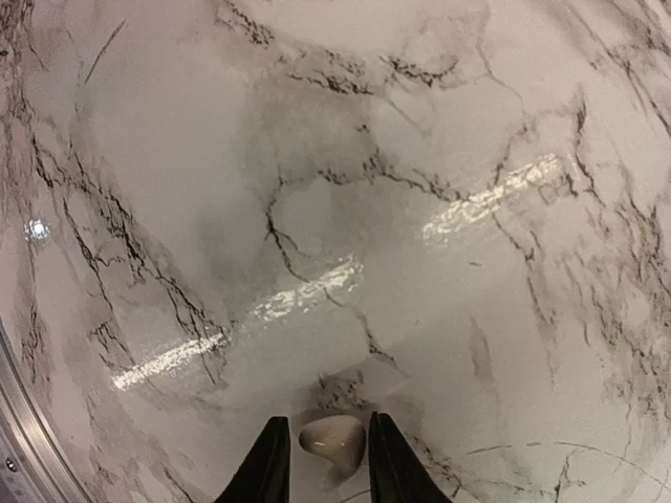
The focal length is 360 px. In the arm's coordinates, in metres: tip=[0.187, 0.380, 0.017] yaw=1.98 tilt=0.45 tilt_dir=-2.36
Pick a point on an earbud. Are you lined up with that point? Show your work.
Earbud: at (332, 440)
Where the gripper would land: (330, 432)
Error right in the picture: about 0.001 m
Error up in the picture: about 0.003 m
Picture right, in the arm's axes = (cos(yaw), sin(yaw)) = (cos(1.98), sin(1.98)) = (-0.398, 0.917)
Picture up, in the arm's axes = (-sin(yaw), cos(yaw)) = (-0.917, -0.398)
Move = error right * picture right + error up * picture up = 0.001 * (-0.398, 0.917) + 0.003 * (-0.917, -0.398) = (-0.003, 0.000) m
Target = tip + move = (0.187, 0.380) + (-0.003, 0.000) = (0.184, 0.380) m
Length of the move = sqrt((-0.003)^2 + 0.000^2) = 0.003 m
Lined up (within 0.02 m)? 0.003 < 0.02, so yes
